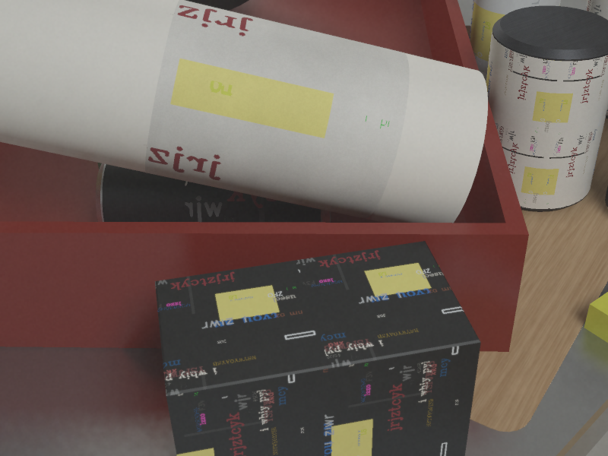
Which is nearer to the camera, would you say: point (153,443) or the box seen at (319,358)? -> the box seen at (319,358)
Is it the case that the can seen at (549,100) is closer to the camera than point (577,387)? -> no
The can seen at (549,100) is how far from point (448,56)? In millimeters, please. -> around 142 mm
